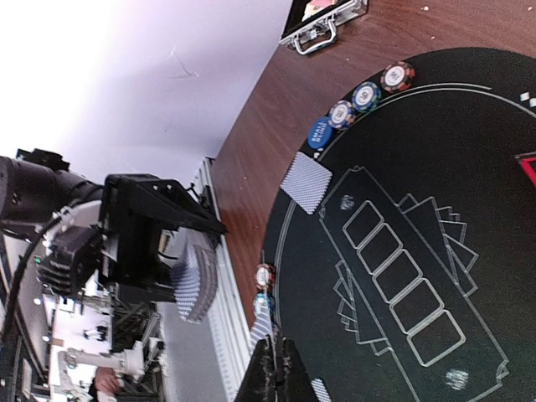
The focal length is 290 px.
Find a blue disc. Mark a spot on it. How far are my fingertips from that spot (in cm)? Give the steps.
Where the fingertips would meet: at (276, 351), depth ~ 9.2 cm
Blue disc: at (321, 131), depth ~ 38.4 cm
Ahead = object depth - fingertip depth = 38.4 - 9.2 = 29.2 cm
Right of the fingertips ~ 6.6 cm
Down from the fingertips ~ -14.7 cm
Total distance = sqrt(ahead**2 + right**2 + down**2) = sqrt(29.2**2 + 6.6**2 + (-14.7)**2) = 33.4 cm
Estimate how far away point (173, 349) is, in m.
0.709
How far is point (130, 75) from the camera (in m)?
0.598
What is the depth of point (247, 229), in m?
0.506
